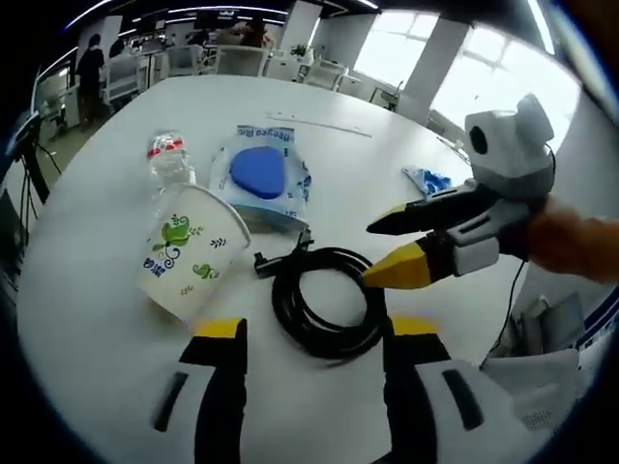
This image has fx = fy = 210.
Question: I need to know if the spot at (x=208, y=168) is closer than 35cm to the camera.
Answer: yes

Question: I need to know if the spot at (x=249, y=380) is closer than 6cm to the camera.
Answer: no

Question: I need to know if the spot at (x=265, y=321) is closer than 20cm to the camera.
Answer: yes

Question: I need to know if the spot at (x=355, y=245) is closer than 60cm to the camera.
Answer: yes

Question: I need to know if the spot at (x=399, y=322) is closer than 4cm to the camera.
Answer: no

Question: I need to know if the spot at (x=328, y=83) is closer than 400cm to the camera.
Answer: yes

